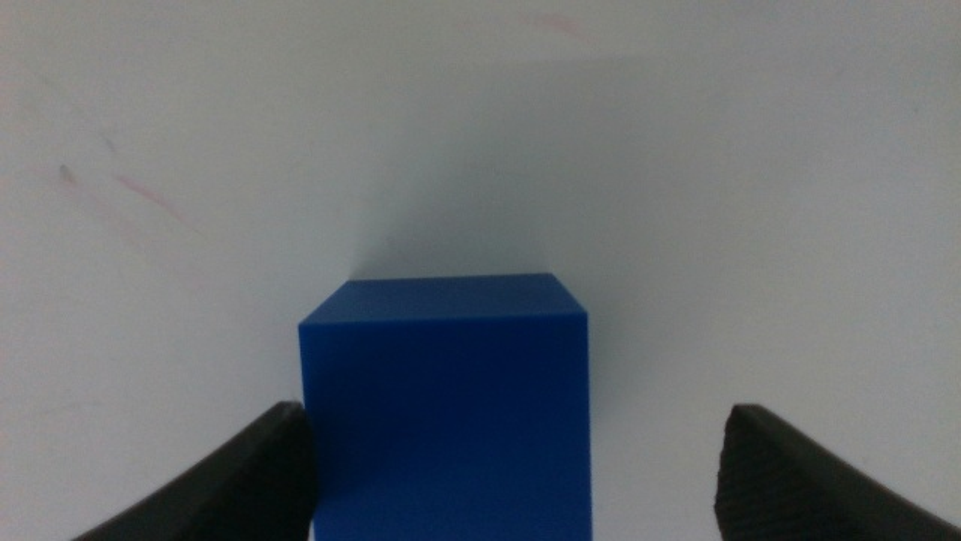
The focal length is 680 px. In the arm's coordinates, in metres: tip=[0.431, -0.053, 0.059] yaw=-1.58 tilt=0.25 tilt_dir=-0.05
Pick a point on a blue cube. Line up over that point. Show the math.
Blue cube: pixel (445, 358)
Spot straight below the gripper: (517, 442)
Error right in the picture ≈ -0.013 m
Error up in the picture ≈ 0.015 m
Picture right, in the arm's axes = (cos(yaw), sin(yaw)) = (cos(-1.58), sin(-1.58)) = (-0.009, -1.000)
Picture up, in the arm's axes = (-sin(yaw), cos(yaw)) = (1.000, -0.009)
Move = error right × picture right + error up × picture up = -0.013 × (-0.009, -1.000) + 0.015 × (1.000, -0.009) = (0.015, 0.013) m
Target = tip + move = (0.431, -0.053) + (0.015, 0.013) = (0.446, -0.040) m
Length of the move = √(0.015² + 0.013²) = 0.01985 m
Lined up already (within 0.02 m)? 0.01985 < 0.02, so yes
